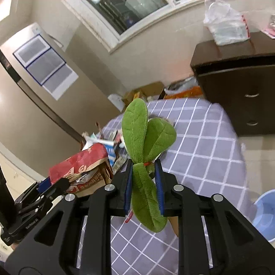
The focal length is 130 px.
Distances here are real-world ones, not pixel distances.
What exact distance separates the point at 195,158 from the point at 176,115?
0.418ft

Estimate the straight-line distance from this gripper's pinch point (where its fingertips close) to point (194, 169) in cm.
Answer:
10.8

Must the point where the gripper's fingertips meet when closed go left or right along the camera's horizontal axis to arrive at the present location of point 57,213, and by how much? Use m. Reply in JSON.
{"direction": "left", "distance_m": 0.053}

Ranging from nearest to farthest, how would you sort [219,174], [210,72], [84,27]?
[219,174] < [210,72] < [84,27]

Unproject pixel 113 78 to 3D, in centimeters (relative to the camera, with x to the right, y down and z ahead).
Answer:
(-30.0, -71.9, 147.2)

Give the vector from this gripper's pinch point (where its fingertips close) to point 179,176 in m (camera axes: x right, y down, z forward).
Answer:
(0.062, 0.036, 0.073)

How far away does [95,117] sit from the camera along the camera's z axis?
3.612ft

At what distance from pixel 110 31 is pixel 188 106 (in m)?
1.320

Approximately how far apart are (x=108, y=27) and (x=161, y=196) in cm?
151.3

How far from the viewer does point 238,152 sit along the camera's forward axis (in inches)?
6.21

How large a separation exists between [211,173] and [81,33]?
5.424 ft

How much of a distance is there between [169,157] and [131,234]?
6.43 inches

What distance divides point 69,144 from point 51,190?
2.939ft

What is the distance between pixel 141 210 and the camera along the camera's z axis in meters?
0.093

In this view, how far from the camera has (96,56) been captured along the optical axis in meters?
1.253

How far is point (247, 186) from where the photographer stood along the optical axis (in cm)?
12.1

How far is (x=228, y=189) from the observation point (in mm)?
138

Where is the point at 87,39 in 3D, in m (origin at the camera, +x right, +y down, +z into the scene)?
(-0.582, -1.068, 1.067)

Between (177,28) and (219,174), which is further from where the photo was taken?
(177,28)

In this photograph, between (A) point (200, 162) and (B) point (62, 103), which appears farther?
(B) point (62, 103)

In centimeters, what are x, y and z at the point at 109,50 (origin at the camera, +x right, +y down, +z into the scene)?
(-30.5, -88.1, 110.2)

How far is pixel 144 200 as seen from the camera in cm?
9.5

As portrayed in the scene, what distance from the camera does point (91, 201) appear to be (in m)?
0.066

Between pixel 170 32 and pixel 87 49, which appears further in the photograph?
pixel 87 49

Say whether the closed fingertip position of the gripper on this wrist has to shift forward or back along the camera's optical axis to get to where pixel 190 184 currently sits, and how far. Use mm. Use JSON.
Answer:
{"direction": "forward", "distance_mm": 52}

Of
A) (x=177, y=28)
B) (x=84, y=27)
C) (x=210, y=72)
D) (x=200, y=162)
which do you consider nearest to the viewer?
(x=200, y=162)

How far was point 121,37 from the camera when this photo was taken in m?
1.043
